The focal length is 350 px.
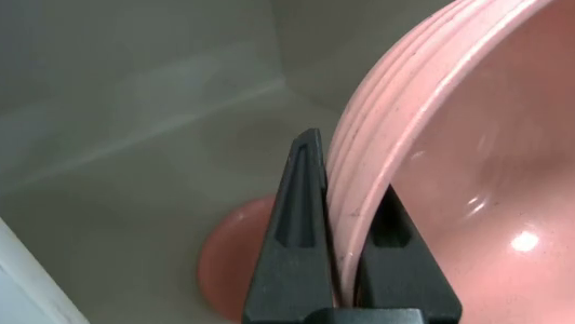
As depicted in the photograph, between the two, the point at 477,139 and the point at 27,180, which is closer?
the point at 477,139

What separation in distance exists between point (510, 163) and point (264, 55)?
56.5 centimetres

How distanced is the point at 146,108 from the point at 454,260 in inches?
20.99

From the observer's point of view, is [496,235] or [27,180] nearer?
[496,235]

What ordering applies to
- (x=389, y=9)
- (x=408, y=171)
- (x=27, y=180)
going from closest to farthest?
(x=408, y=171) < (x=389, y=9) < (x=27, y=180)

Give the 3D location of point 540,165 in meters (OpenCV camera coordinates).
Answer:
(0.114, 0.002, 0.153)

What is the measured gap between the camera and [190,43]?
567mm

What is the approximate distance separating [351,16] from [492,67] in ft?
1.282

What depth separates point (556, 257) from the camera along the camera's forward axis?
149 mm

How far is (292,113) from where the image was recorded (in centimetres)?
62.6

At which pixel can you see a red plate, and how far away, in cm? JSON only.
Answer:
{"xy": [235, 273], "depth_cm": 34.6}

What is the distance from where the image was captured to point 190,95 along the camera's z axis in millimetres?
616

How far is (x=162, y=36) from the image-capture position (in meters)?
0.531

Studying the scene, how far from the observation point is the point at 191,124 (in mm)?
617

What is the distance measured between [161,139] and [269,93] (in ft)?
0.738

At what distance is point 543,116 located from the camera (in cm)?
14.5

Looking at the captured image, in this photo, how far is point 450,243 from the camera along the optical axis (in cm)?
15.6

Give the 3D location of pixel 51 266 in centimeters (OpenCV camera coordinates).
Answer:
(-25.6, 11.3, 39.6)
